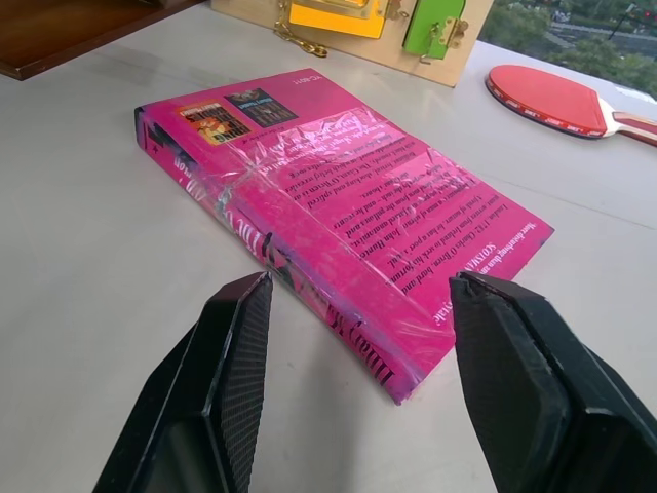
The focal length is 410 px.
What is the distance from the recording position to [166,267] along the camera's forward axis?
18.8cm

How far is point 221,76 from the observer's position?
31.9cm

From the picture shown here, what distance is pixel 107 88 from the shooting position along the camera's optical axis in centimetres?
27.4

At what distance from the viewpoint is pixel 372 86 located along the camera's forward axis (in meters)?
0.36

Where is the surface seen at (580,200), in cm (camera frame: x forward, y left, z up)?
(30.5, -20.2, 3.6)

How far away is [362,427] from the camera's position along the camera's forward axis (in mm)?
155

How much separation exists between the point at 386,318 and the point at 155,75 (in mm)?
256

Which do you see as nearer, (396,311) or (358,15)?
(396,311)

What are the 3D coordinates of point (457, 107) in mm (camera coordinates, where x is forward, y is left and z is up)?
(374, -129, 132)

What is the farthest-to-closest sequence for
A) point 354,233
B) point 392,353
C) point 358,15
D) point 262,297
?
1. point 358,15
2. point 354,233
3. point 392,353
4. point 262,297

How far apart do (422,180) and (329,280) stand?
102mm

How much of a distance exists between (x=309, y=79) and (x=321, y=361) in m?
0.21

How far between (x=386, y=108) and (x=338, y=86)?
6.6cm

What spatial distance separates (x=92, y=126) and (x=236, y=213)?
4.93 inches

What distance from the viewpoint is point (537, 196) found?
0.30m

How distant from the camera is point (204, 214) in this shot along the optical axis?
0.22 metres

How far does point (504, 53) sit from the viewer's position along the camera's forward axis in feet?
1.67

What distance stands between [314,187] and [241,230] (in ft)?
0.15

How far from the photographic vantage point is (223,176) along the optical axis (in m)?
0.20

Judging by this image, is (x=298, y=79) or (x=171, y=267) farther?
(x=298, y=79)

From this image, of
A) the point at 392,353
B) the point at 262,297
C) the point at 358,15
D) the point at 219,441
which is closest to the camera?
the point at 219,441

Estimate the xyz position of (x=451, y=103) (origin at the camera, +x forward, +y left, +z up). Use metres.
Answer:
(0.377, -0.124, 0.137)

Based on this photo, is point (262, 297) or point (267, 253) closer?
point (262, 297)
